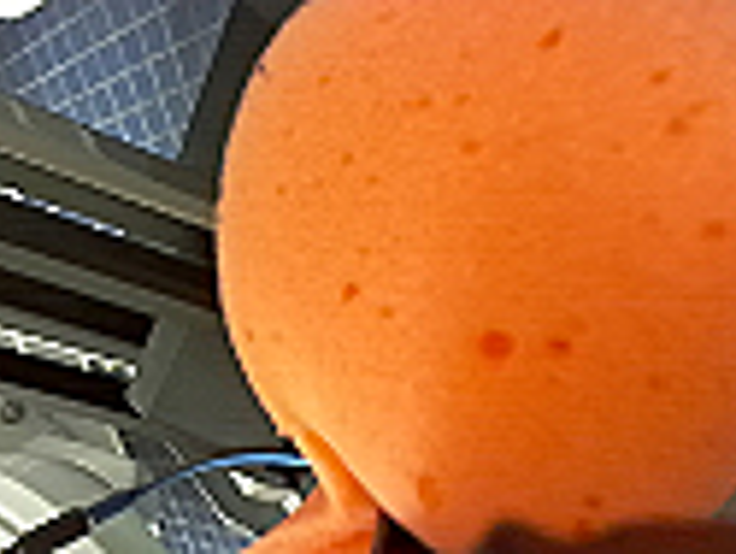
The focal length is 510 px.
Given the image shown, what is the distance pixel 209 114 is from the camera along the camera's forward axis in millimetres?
449

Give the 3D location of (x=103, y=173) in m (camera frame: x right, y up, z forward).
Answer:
(-0.116, 0.045, 0.220)

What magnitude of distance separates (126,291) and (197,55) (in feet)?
2.01

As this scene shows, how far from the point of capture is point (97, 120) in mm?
846

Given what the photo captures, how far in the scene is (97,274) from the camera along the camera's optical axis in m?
0.20

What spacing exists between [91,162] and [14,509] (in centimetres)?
50.3

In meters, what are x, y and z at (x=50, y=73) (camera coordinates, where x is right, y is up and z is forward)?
(-0.550, 0.352, 0.863)

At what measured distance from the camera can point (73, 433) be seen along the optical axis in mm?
1036

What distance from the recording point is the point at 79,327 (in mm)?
272

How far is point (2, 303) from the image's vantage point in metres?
0.26

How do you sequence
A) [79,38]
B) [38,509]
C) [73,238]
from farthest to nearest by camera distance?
[79,38] > [38,509] > [73,238]

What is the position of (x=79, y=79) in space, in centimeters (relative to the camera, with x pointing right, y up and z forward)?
(-48.1, 32.9, 83.6)

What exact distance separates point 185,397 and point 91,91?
783mm

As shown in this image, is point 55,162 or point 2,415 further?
point 2,415

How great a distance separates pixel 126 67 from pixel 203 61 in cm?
16.3

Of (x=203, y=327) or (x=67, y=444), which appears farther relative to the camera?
(x=67, y=444)

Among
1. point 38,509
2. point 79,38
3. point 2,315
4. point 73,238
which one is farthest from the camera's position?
point 79,38

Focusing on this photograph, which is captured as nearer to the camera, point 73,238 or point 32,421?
point 73,238

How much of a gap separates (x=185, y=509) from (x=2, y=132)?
105.8 cm

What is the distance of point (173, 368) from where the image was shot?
0.23m

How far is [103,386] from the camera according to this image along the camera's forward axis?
9.99 inches

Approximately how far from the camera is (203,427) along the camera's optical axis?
0.26 m

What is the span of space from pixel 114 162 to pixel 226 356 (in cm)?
10.0
